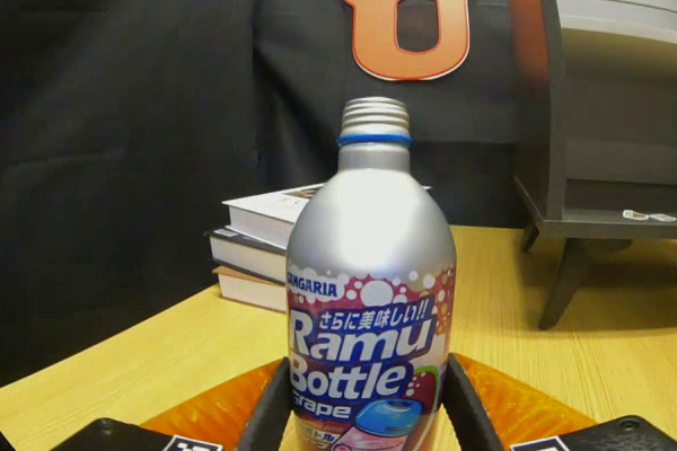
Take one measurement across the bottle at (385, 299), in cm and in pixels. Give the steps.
True span ≈ 5.3 cm
Edge pixels: (288, 299), (453, 299)
Span in the image = 453 − 288 = 165 px
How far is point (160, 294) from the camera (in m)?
0.664
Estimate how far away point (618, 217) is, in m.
0.281
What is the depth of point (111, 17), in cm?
47.9
